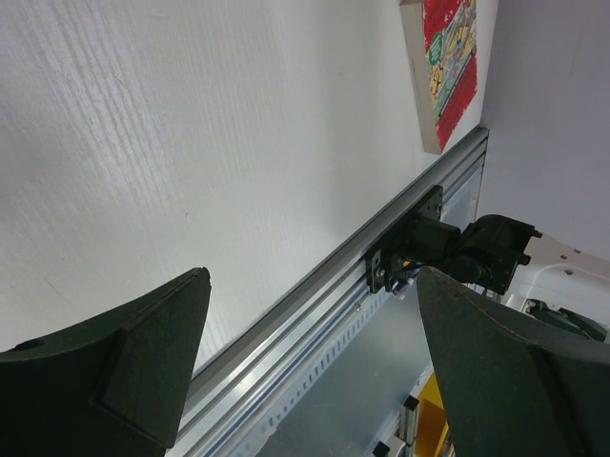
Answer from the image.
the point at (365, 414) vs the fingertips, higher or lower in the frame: lower
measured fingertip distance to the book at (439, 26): 35 cm
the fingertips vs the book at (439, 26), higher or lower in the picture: lower
